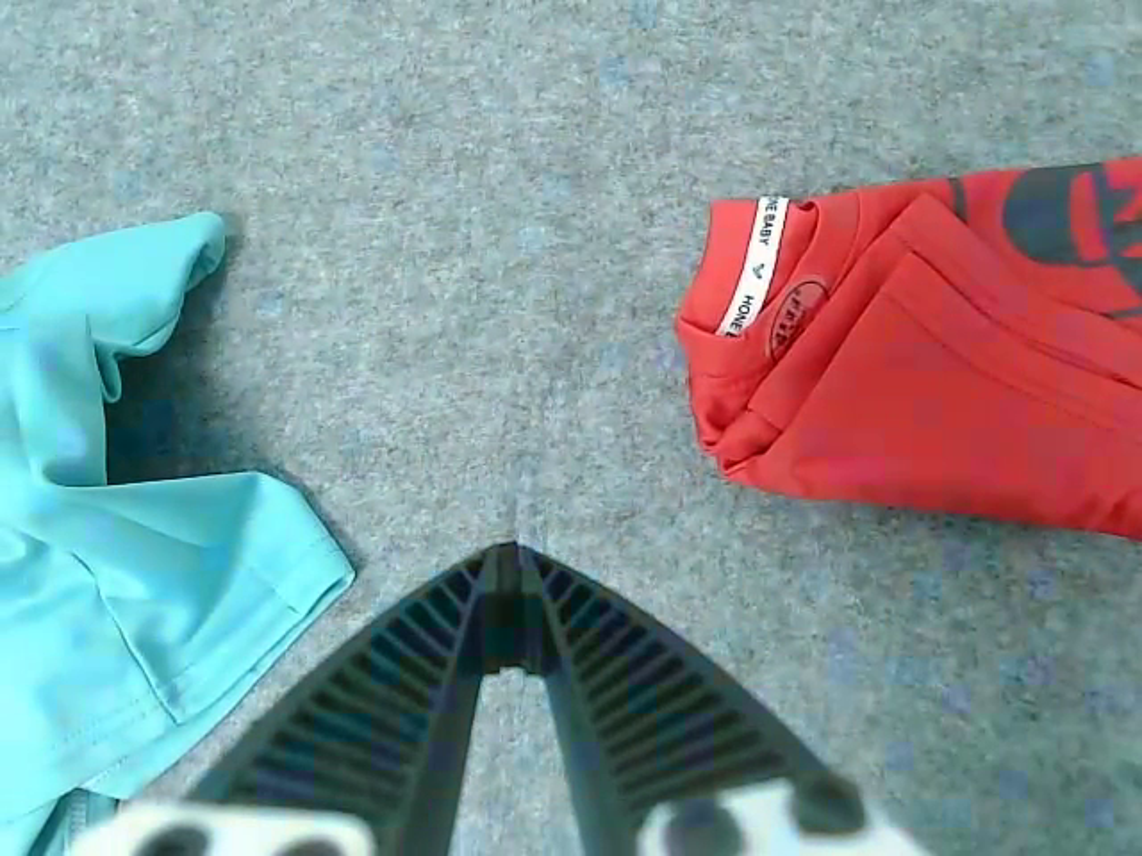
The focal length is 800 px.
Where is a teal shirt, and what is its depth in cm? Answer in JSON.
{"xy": [124, 535], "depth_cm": 27.5}
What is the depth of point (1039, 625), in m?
0.27
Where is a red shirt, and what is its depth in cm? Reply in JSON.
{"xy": [928, 402], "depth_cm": 26.7}
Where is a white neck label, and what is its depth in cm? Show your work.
Pixel: (752, 266)
Opposite edges: (735, 336), (778, 196)
Size in pixels = sqrt((778 - 735)^2 + (336 - 196)^2) = 146 px
Actual size ≈ 5.4 cm
Depth = focal length * actual size / size in pixels = 800 * 5.4 / 146 = 29.6 cm
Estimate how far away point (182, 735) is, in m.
0.31
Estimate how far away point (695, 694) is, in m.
0.10
